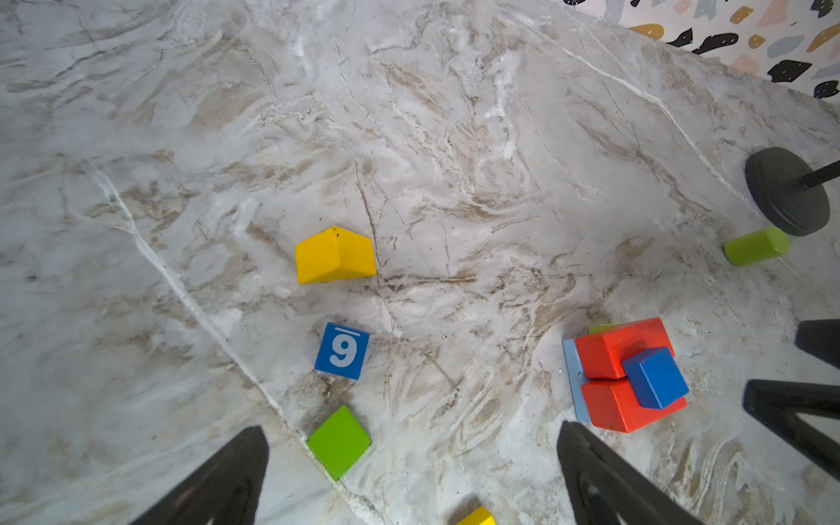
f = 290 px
fingertip aim correction toward the yellow brick at column 336, row 255: 5.1 cm left, 1.0 cm up.
claw tip to the light blue slab at column 574, row 382 distance: 20.0 cm.
the green cube at column 339, row 441 or the green cylinder at column 755, row 246 closer to end-of-arm tool: The green cube.
the yellow brick at column 336, row 255 ahead of fingertips along the tool axis: 12.4 cm.
